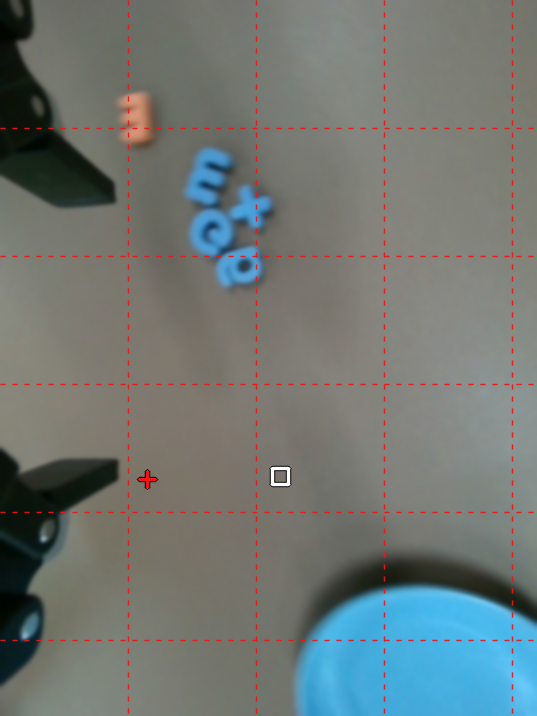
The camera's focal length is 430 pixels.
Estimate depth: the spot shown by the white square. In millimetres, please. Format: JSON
{"result_mm": 322}
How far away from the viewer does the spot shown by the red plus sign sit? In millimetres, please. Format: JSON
{"result_mm": 358}
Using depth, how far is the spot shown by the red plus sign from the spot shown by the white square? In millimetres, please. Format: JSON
{"result_mm": 116}
